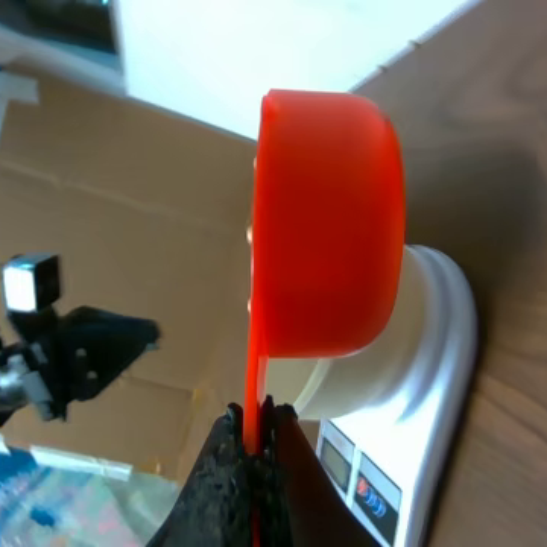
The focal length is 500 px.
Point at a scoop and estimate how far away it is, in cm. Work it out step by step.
Pixel: (330, 199)
Opposite edges: (253, 271), (399, 277)
Size in the image = sqrt((399 - 253)^2 + (277 - 271)^2) = 146 px
Physical size ≈ 2.6 cm
Depth = focal length * physical size / size in the image = 500 * 2.6 / 146 = 8.9 cm
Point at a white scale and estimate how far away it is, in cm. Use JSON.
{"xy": [382, 450], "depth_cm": 34.8}
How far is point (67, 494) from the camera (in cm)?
115.0
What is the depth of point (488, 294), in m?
0.32
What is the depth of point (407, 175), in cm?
47.5
